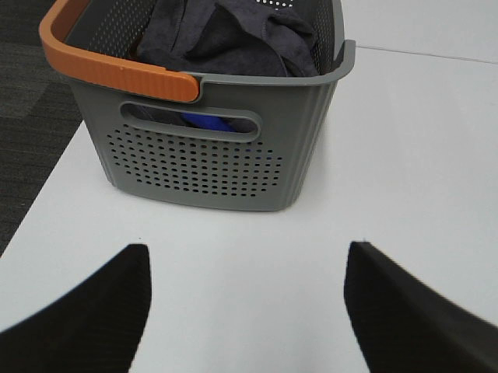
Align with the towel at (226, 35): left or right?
left
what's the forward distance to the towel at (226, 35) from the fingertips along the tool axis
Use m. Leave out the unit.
0.400
